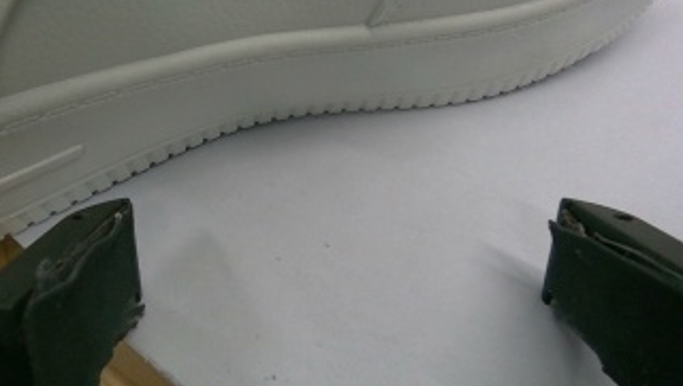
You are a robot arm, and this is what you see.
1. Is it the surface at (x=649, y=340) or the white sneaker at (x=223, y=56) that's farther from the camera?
the white sneaker at (x=223, y=56)
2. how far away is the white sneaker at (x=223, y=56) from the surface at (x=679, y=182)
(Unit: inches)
4.7 inches
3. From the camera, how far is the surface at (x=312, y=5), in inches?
4.0 inches
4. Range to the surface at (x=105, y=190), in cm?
10.6 centimetres
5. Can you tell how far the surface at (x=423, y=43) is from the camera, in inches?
4.7 inches
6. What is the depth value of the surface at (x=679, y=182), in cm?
12.8 centimetres
